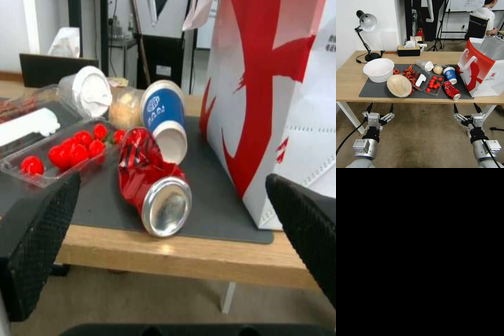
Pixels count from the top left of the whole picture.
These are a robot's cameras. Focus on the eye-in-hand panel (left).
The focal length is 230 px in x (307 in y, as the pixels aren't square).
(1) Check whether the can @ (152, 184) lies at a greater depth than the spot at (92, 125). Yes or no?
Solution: No
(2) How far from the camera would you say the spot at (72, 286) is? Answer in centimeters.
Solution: Approx. 101.9 cm
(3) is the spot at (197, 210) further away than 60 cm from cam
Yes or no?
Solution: No
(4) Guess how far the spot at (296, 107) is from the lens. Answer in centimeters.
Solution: Approx. 22.7 cm
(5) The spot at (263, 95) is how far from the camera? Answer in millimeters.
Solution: Approx. 264 mm
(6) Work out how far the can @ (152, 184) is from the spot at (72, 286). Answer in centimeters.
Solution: Approx. 98.3 cm
